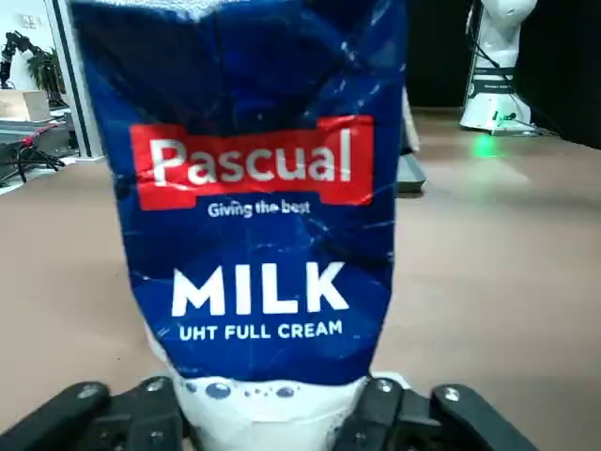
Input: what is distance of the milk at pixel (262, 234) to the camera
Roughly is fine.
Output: ~0.08 m
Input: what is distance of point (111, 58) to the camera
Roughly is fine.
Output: ~0.07 m
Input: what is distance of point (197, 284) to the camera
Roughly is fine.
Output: ~0.08 m
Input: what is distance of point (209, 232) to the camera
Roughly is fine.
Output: ~0.08 m
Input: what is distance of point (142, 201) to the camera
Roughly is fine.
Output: ~0.07 m
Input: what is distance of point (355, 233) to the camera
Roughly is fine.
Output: ~0.08 m
